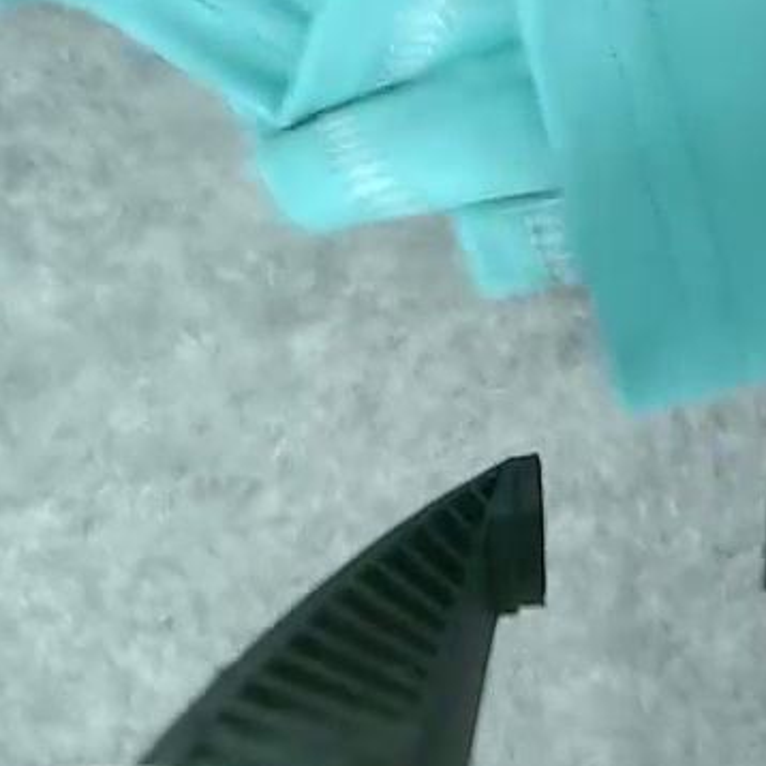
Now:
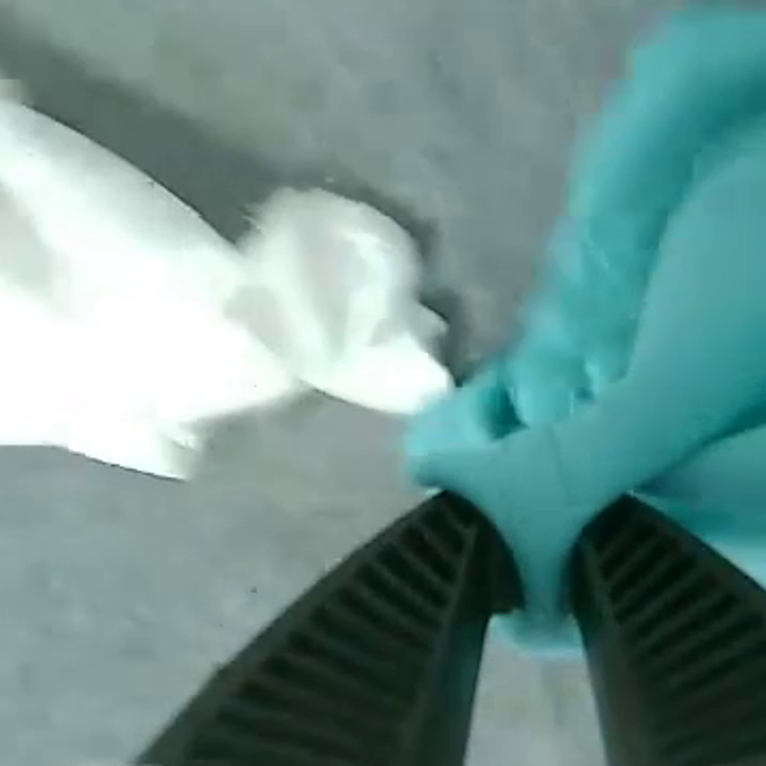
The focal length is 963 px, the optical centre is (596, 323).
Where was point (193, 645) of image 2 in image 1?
[0, 111]
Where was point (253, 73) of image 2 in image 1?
out of view
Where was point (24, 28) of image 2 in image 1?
out of view
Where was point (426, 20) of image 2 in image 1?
out of view
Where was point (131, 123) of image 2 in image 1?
out of view
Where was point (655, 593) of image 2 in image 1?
on the gripper
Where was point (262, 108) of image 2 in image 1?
out of view
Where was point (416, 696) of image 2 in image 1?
on the gripper
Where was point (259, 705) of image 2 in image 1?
on the gripper
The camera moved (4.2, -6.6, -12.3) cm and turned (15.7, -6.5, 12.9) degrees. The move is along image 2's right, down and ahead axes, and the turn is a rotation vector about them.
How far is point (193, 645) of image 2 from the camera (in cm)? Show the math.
Same point in image 1: (0, 111)
Lens distortion: small
Without the rotation = (0, 111) rotated by (-15.7, 6.5, -12.9) degrees = (142, 498)
Disparity in y = 498 − 645 = -147 px
Pixels from centre = 498 − 323 = 175 px
Depth = (focal length × move down − pixels from centre × move ahead) ÷ disparity = (963 × (-6.6) − 175 × (-12.3)) ÷ (-147) = (-6355.8 − (-2152.5)) ÷ (-147) = -4203.3 ÷ (-147) = 28.6 cm
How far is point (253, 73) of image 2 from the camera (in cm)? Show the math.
Same point in image 1: out of view, so can't triangulate
Depth ≈ 28.7 cm
